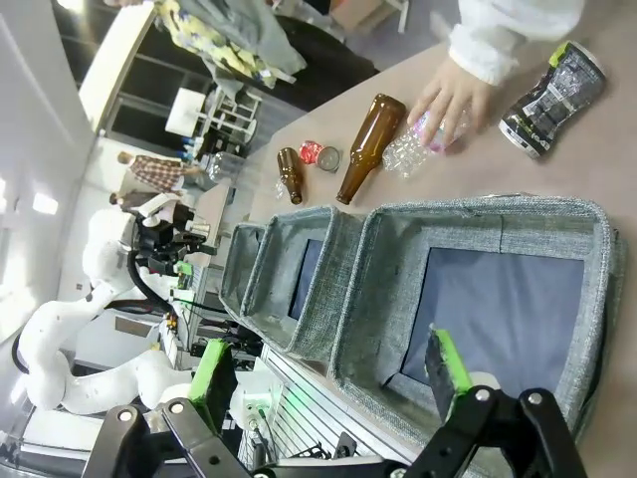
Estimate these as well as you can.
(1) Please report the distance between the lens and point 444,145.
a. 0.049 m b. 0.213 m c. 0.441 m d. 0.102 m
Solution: c.
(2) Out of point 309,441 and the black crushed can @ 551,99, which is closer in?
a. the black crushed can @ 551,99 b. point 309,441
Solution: a.
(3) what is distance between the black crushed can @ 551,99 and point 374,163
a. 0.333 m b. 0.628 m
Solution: a.
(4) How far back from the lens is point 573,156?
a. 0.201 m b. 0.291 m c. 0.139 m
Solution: b.
